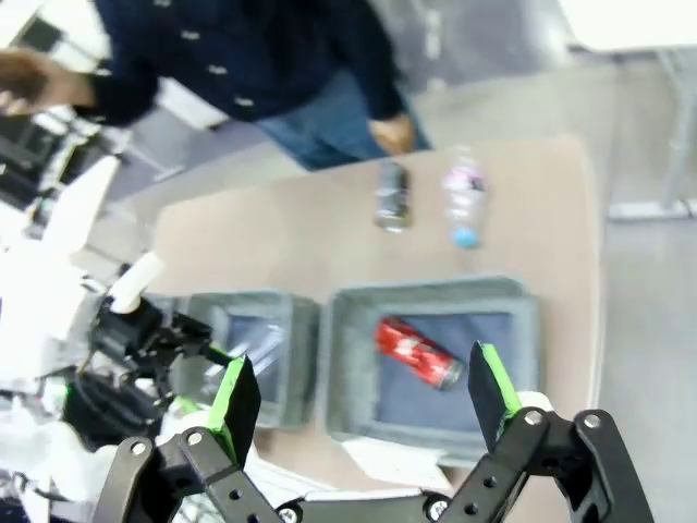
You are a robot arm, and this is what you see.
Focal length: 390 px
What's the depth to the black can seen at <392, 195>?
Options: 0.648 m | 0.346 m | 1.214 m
0.648 m
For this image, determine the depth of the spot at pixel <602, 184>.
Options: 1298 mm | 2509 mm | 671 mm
1298 mm
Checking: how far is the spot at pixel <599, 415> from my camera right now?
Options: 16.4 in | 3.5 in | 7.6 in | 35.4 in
3.5 in
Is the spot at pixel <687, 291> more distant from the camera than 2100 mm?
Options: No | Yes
No
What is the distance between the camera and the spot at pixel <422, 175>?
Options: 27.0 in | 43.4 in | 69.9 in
27.0 in
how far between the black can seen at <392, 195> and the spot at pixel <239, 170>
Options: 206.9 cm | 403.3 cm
206.9 cm
